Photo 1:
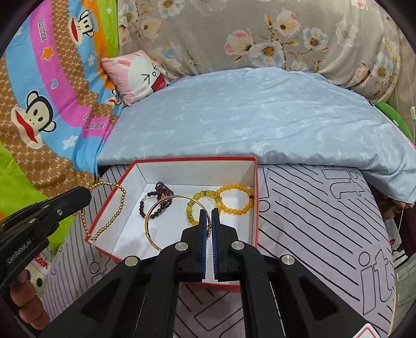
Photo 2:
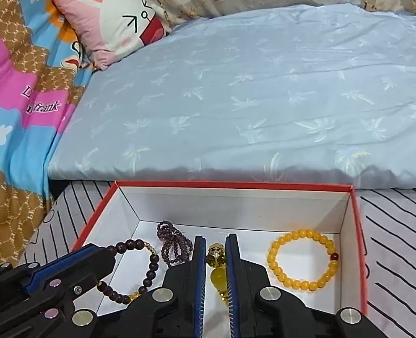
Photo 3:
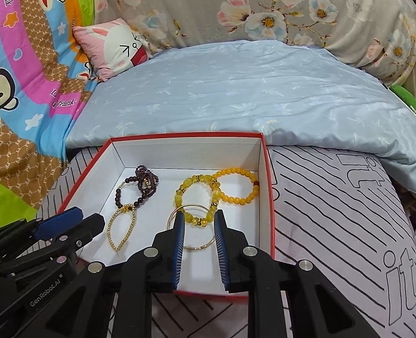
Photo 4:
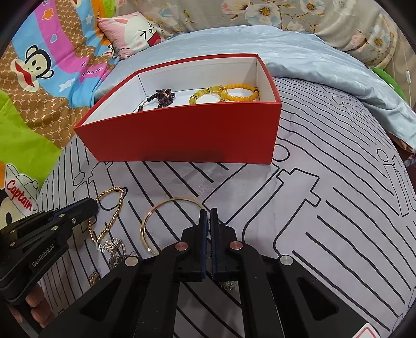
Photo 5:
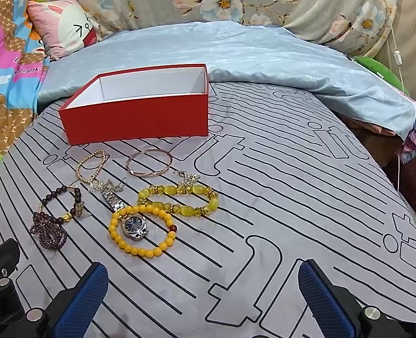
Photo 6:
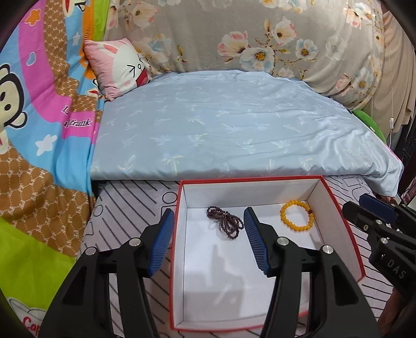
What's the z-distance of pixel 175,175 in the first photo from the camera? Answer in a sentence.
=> From where the picture was taken, pixel 175,175 in the first photo is about 0.298 m away.
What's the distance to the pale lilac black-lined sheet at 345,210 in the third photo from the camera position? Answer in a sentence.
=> The depth of the pale lilac black-lined sheet at 345,210 in the third photo is 0.191 m.
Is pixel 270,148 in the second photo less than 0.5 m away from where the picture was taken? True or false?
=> true
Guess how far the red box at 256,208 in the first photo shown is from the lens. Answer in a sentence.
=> The scene depth at the red box at 256,208 in the first photo shown is 0.179 m.
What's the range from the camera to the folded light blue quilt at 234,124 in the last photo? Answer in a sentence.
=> In camera coordinates, the folded light blue quilt at 234,124 in the last photo has a depth of 0.387 m.
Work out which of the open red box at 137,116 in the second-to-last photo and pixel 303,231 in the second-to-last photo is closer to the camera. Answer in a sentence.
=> Comparing the open red box at 137,116 in the second-to-last photo and pixel 303,231 in the second-to-last photo, the smaller distance from the camera belongs to pixel 303,231 in the second-to-last photo.
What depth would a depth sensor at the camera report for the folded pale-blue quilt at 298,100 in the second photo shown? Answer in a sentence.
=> The depth of the folded pale-blue quilt at 298,100 in the second photo shown is 0.352 m.
